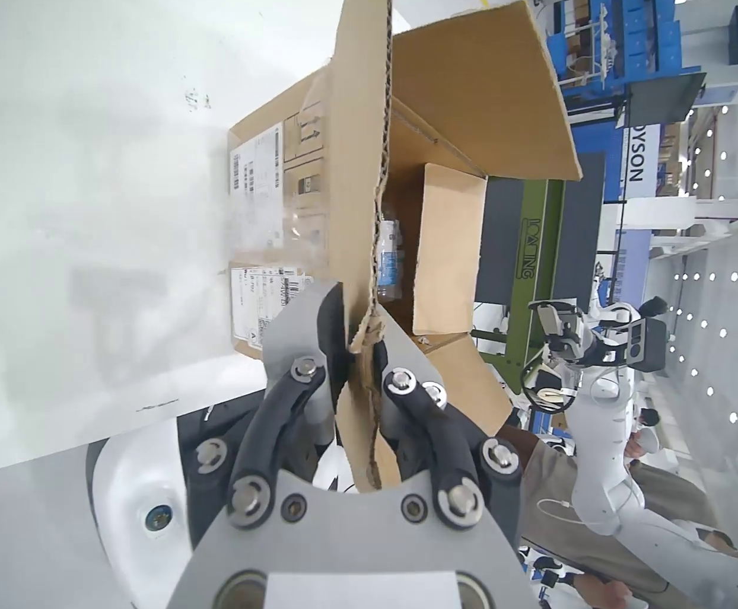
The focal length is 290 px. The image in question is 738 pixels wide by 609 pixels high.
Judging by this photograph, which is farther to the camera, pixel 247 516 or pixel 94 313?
pixel 94 313

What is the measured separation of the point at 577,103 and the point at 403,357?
5635 mm

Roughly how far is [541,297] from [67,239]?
116.9 cm

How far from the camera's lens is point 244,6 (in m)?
0.270

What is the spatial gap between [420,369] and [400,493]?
0.041 metres

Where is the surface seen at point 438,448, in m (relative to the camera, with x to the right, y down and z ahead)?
(0.017, 0.034, 0.067)

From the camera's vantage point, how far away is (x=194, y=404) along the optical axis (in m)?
0.291

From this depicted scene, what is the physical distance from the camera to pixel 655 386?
514.9cm

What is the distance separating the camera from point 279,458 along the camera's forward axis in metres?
0.066

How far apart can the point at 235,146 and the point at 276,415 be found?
290 millimetres

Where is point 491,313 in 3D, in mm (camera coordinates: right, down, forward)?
(1339, 97, 3136)

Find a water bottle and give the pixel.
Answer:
(388, 254)

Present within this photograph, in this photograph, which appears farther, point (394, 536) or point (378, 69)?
point (378, 69)

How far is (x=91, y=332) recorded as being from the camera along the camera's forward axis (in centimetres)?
21.7

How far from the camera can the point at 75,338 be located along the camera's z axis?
209 millimetres

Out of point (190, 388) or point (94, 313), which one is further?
point (190, 388)

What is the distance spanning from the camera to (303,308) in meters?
0.105

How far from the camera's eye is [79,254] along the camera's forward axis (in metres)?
0.206
